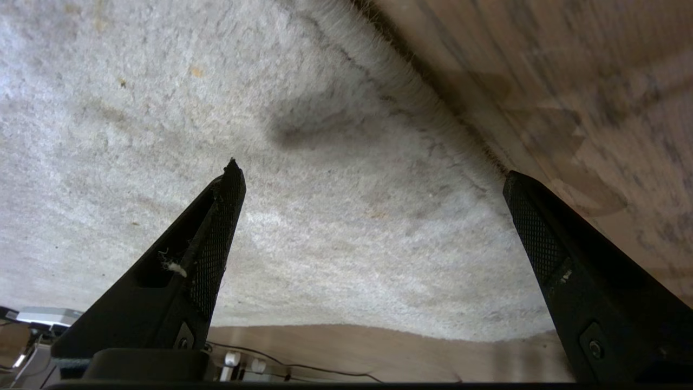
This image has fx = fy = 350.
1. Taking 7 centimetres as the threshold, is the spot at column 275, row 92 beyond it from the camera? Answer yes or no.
Yes
